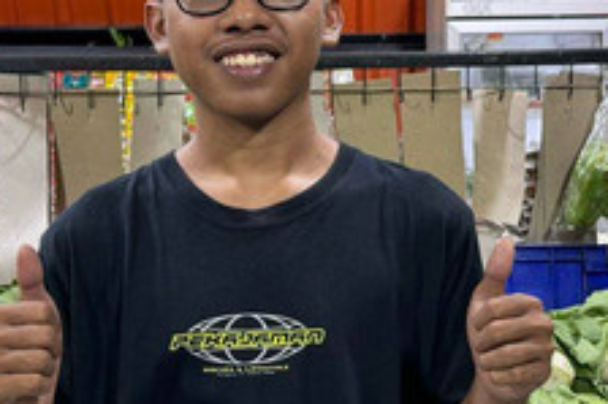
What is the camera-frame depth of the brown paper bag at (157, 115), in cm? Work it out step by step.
Edge pixels: (156, 75), (153, 160)
Physical span across the line of sight: about 20.7 cm
Apparent span = sqrt((156 - 153)^2 + (160 - 75)^2) = 85 px
Focal length: about 950 px
Depth = focal length * physical span / apparent span = 950 * 20.7 / 85 = 231.4 cm
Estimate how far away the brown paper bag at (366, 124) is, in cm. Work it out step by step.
Edge pixels: (389, 79), (389, 160)
Physical span across the line of sight: about 20.1 cm
Apparent span = 160 - 79 = 81 px
Depth = focal length * physical span / apparent span = 950 * 20.1 / 81 = 235.7 cm
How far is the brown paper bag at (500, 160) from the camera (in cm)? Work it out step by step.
Edge pixels: (502, 90), (499, 227)
Physical span across the line of sight: about 33.8 cm
Apparent span = sqrt((502 - 499)^2 + (227 - 90)^2) = 137 px
Depth = focal length * physical span / apparent span = 950 * 33.8 / 137 = 234.4 cm
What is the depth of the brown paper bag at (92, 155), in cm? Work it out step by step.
Edge pixels: (62, 92), (73, 201)
Physical span across the line of sight: about 26.7 cm
Apparent span = sqrt((73 - 62)^2 + (201 - 92)^2) = 110 px
Depth = focal length * physical span / apparent span = 950 * 26.7 / 110 = 230.6 cm
